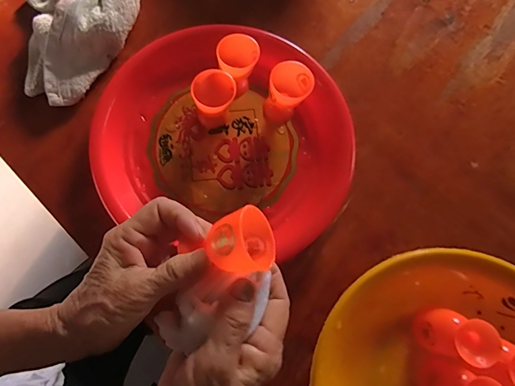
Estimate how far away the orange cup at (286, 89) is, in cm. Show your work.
Edge pixels: (309, 69), (266, 121)
Physical size ≈ 7.0 cm
Size in the image = √((309 − 266)² + (121 − 69)²) = 67 px
Focal length ≈ 390 px
Depth = focal length × physical size ÷ size in the image = 390 × 7.0 ÷ 67 = 40.7 cm
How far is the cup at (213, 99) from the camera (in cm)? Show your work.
Edge pixels: (211, 68), (211, 129)
Physical size ≈ 6.1 cm
Size in the image = 129 − 68 = 61 px
Depth = focal length × physical size ÷ size in the image = 390 × 6.1 ÷ 61 = 39.0 cm
